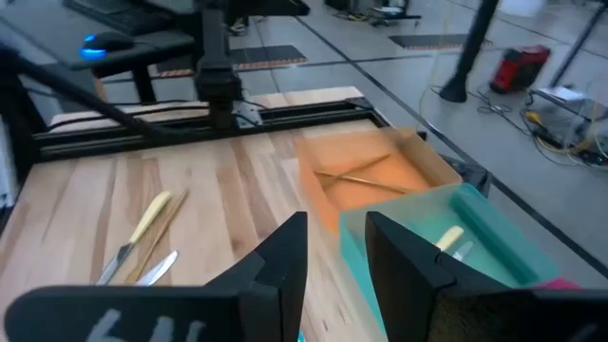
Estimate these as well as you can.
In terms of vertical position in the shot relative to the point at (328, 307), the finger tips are further up.
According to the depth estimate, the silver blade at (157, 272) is 43.3 cm from the camera.
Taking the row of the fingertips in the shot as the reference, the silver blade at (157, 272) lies below it.
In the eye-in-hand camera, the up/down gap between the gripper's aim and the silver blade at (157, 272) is 22.9 cm down.
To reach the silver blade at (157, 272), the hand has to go left.
